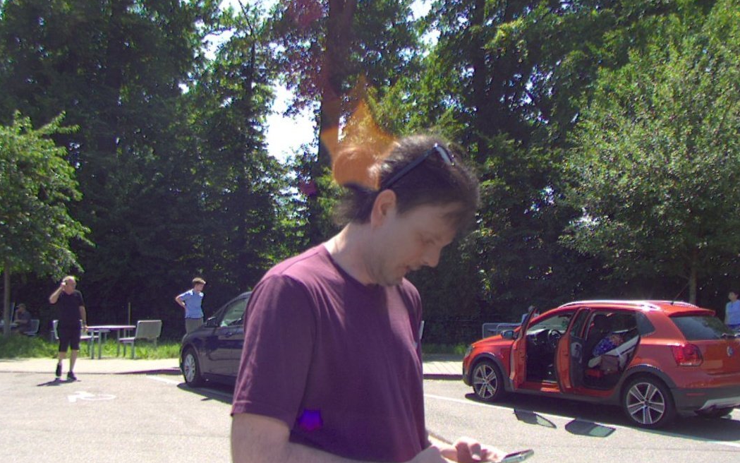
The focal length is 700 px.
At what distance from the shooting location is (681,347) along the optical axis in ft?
27.4

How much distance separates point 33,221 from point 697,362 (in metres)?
15.4

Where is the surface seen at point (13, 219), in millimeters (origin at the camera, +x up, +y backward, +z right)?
(284, -17298, -9197)

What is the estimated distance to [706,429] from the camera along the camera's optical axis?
8270mm

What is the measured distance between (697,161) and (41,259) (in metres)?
16.9

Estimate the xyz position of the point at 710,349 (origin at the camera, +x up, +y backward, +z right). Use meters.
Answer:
(-1.33, -8.34, 3.86)

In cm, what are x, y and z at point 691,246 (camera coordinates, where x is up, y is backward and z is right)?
(-45, -1894, 819)

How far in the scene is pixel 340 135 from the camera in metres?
1.44

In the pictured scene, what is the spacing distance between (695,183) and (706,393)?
34.5 ft

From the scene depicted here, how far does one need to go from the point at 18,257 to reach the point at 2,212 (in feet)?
5.15

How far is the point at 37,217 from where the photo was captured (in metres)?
18.2

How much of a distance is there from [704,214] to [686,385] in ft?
33.6

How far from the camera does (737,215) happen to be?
1638 centimetres

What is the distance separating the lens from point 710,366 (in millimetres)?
8325

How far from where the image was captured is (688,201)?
1816 centimetres

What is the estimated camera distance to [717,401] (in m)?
8.26

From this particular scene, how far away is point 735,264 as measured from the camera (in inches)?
726

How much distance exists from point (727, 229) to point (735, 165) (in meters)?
1.39
